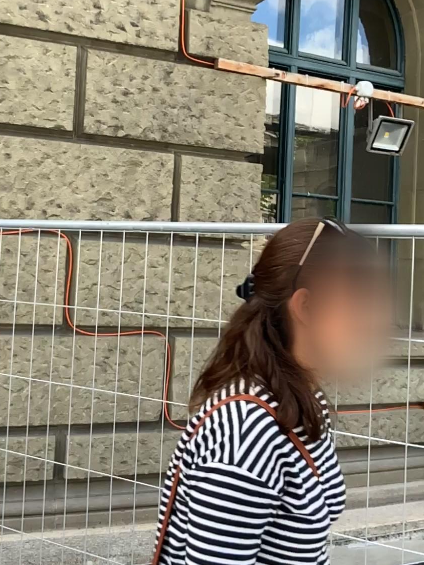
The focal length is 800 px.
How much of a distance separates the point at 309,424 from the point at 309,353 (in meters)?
0.12

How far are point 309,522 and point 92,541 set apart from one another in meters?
3.04

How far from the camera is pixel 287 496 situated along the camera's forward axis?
51.6 inches

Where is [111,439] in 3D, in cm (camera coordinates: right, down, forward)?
(-53, 82, 422)

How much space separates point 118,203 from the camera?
425cm

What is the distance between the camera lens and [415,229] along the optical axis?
2.23 meters

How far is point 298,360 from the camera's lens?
4.37 feet

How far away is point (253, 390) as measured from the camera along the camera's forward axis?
1.28 m

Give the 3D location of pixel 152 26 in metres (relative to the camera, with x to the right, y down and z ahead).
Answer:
(-0.33, -1.40, 4.31)

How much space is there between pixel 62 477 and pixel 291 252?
3155mm

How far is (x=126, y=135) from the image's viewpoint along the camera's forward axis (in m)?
4.27

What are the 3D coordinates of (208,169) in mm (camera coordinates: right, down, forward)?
(-18, -642, 4519)

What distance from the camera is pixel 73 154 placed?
4.16 m

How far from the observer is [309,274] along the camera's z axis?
1310 millimetres

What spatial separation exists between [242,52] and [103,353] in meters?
1.88

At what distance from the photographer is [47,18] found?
13.4 feet

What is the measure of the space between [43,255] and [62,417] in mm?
842
